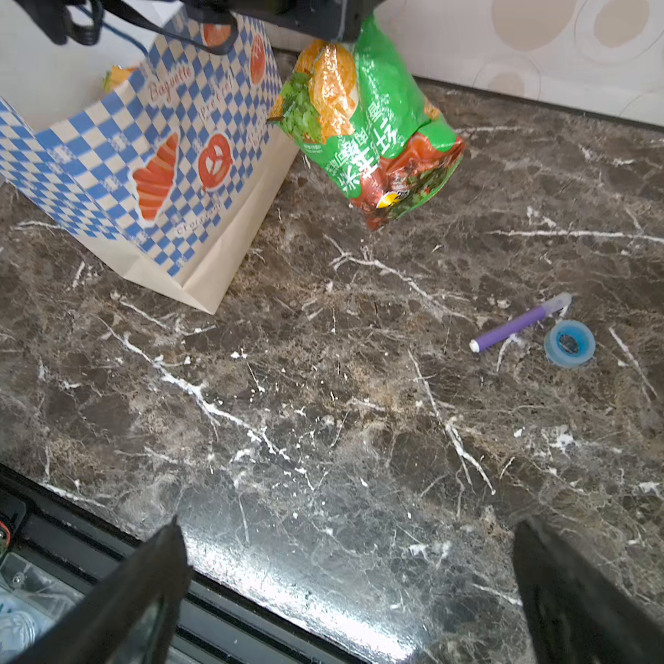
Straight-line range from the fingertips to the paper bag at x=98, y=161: 0.305 metres.
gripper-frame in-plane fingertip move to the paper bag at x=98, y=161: Left 0.188 metres, up 0.069 metres.
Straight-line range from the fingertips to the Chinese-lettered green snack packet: 0.238 metres.
